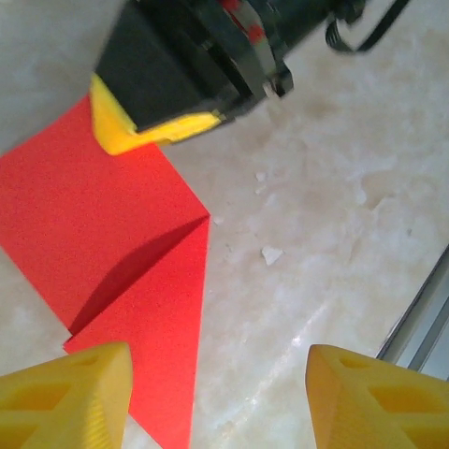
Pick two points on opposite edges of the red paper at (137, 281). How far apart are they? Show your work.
True size ≈ 14.9 cm
Edges: (37, 135), (196, 366)
Apparent size = √((196 − 37)² + (366 − 135)²) = 280 px
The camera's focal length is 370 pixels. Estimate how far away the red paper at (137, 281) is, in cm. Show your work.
Depth = focal length × true size ÷ apparent size = 370 × 14.9 ÷ 280 = 19.7 cm
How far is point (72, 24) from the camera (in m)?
0.261
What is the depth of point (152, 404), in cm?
19.7
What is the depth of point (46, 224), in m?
0.193
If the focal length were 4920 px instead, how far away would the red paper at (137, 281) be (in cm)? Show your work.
Depth = focal length × true size ÷ apparent size = 4920 × 14.9 ÷ 280 = 261.8 cm
